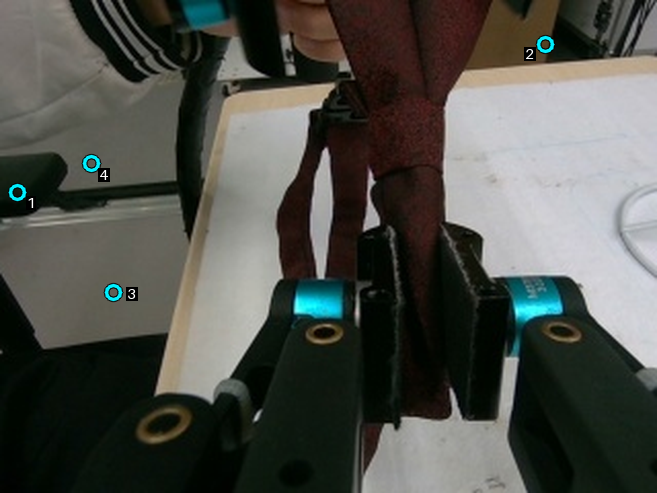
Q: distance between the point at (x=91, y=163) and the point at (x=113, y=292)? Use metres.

The Euclidean distance from the point at (x=91, y=163) to the point at (x=113, y=292) measures 0.75 meters.

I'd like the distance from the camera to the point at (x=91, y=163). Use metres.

From where the picture was taken, the point at (x=91, y=163) is about 1.74 meters away.

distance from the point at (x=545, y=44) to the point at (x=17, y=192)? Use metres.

The point at (x=545, y=44) and the point at (x=17, y=192) sit about 1.88 meters from each other.

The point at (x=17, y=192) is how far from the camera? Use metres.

The scene depth at the point at (x=17, y=192) is 0.44 meters.

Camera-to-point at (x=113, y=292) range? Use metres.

From where the picture was taken, the point at (x=113, y=292) is about 1.23 meters away.

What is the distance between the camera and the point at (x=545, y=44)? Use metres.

The point at (x=545, y=44) appears at a camera distance of 1.71 meters.

